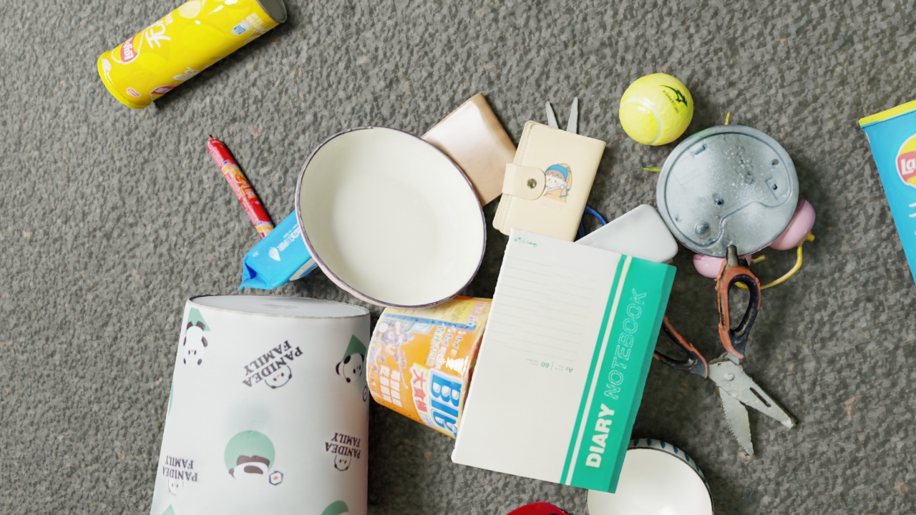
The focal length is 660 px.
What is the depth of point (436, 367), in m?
0.598
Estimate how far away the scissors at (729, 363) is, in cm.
59.9
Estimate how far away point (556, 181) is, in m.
0.636
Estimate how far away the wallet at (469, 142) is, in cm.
68.9
